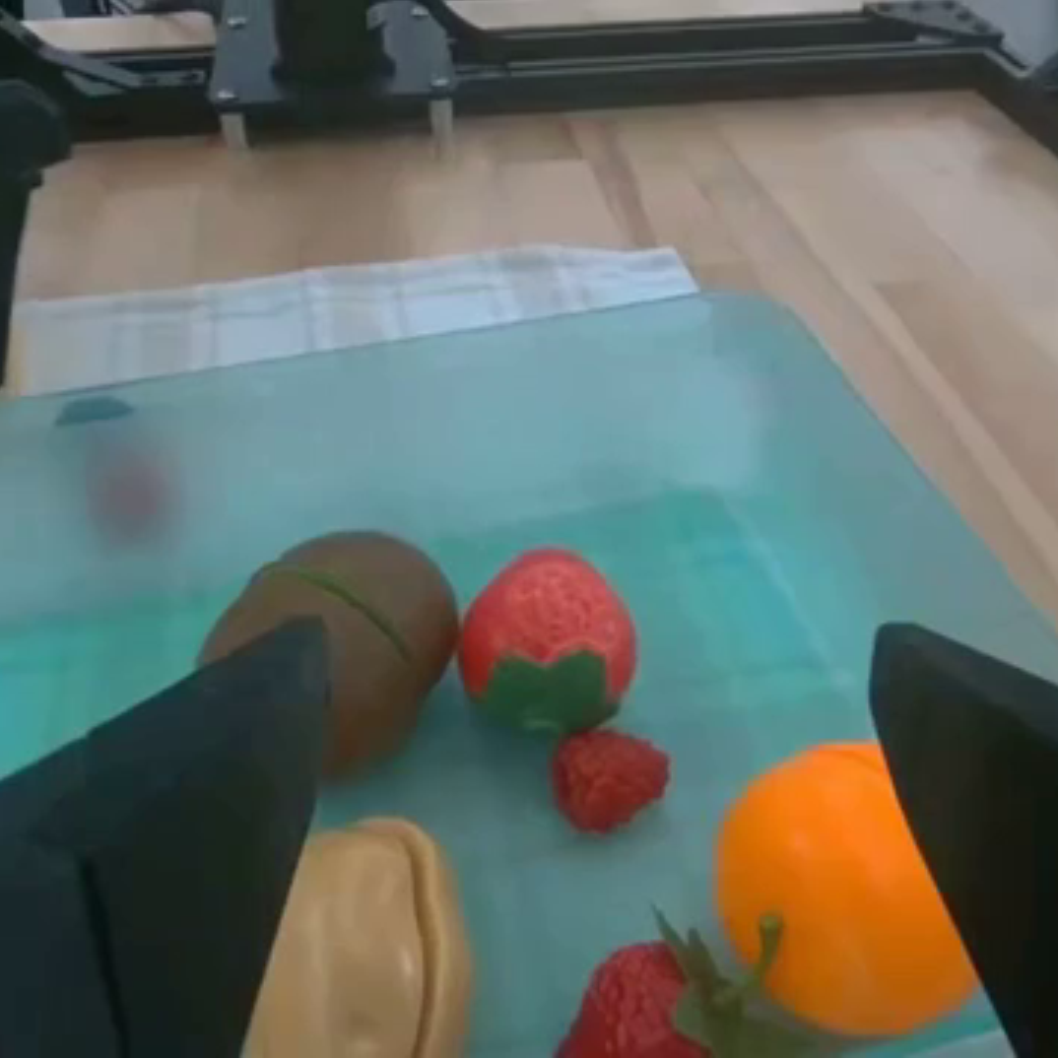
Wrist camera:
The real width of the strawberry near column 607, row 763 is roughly 0.026 meters.
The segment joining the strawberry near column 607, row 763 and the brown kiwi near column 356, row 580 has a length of 0.071 meters.
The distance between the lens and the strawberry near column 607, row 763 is 0.219 meters.
